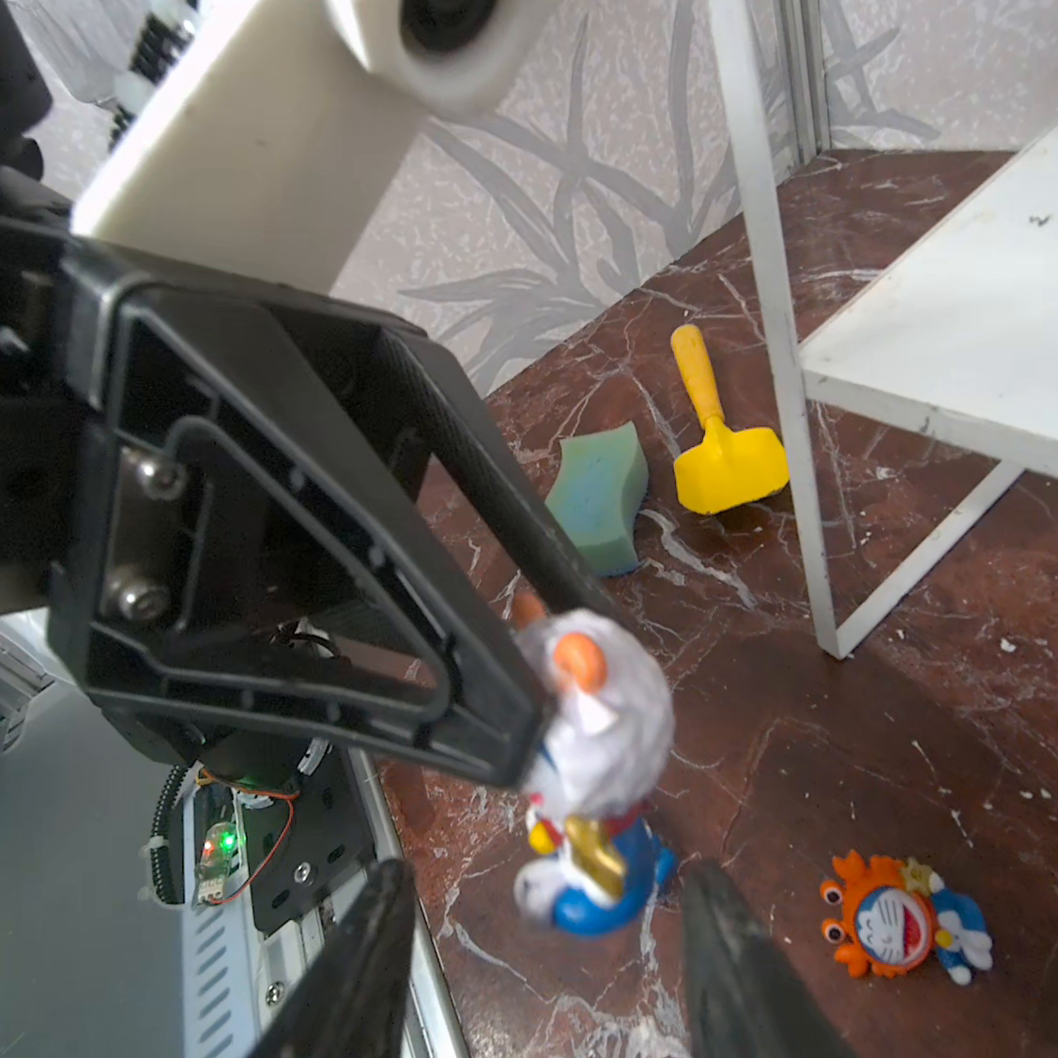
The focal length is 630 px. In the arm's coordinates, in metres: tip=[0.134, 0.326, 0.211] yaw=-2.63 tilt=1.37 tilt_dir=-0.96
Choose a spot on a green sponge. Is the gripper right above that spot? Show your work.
Green sponge: at (598, 503)
Where the gripper would land: (537, 893)
Error right in the image ~ -0.025 m, ignoring height (the point only appears right of the landing spot because of the viewpoint)
Error up in the image ~ 0.290 m
Image right, in the arm's axes = (cos(yaw), sin(yaw)) = (cos(-2.63), sin(-2.63)) = (-0.872, -0.490)
Image up, in the arm's axes = (-sin(yaw), cos(yaw)) = (0.490, -0.872)
Move = error right * image right + error up * image up = -0.025 * (-0.872, -0.490) + 0.290 * (0.490, -0.872) = (0.164, -0.241) m
Goal = tip + move = (0.134, 0.326) + (0.164, -0.241) = (0.298, 0.085) m
Distance to move = sqrt(0.164**2 + (-0.241)**2) = 0.292 m
Lined up (within 0.02 m)? 0.292 >= 0.02, so no
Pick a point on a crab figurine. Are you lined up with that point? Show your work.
Crab figurine: at (880, 918)
Where the gripper would land: (537, 893)
Error right in the image ~ 0.054 m
Error up in the image ~ 0.047 m, ignoring height (the point only appears below the landing spot because of the viewpoint)
Image right, in the arm's axes = (cos(yaw), sin(yaw)) = (cos(-2.63), sin(-2.63)) = (-0.872, -0.490)
Image up, in the arm's axes = (-sin(yaw), cos(yaw)) = (0.490, -0.872)
Move = error right * image right + error up * image up = 0.054 * (-0.872, -0.490) + 0.047 * (0.490, -0.872) = (-0.024, -0.067) m
Goal = tip + move = (0.134, 0.326) + (-0.024, -0.067) = (0.110, 0.259) m
Distance to move = sqrt((-0.024)**2 + (-0.067)**2) = 0.071 m
Lined up (within 0.02 m)? 0.071 >= 0.02, so no
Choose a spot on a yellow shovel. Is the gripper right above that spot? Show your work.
Yellow shovel: at (720, 447)
Where the gripper would land: (537, 893)
Error right in the image ~ 0.061 m
Error up in the image ~ 0.334 m
Image right, in the arm's axes = (cos(yaw), sin(yaw)) = (cos(-2.63), sin(-2.63)) = (-0.872, -0.490)
Image up, in the arm's axes = (-sin(yaw), cos(yaw)) = (0.490, -0.872)
Move = error right * image right + error up * image up = 0.061 * (-0.872, -0.490) + 0.334 * (0.490, -0.872) = (0.110, -0.321) m
Goal = tip + move = (0.134, 0.326) + (0.110, -0.321) = (0.244, 0.005) m
Distance to move = sqrt(0.110**2 + (-0.321)**2) = 0.339 m
Lined up (within 0.02 m)? 0.339 >= 0.02, so no
